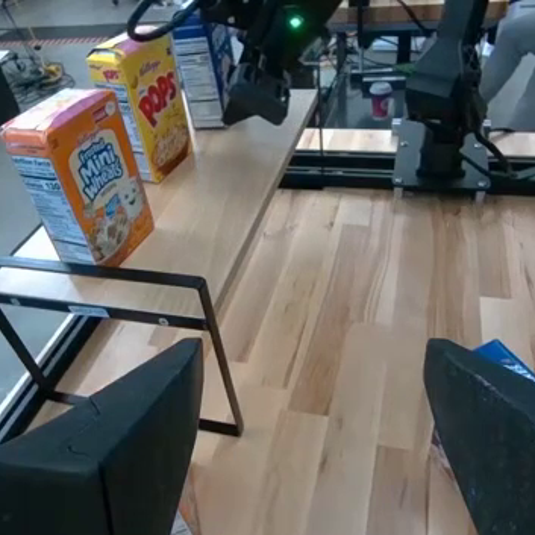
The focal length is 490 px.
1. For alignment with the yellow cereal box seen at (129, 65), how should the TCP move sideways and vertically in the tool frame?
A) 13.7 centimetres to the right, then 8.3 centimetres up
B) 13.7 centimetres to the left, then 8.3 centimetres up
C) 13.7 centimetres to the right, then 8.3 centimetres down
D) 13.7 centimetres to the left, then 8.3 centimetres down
B
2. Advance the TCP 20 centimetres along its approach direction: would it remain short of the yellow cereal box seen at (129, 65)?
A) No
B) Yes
B
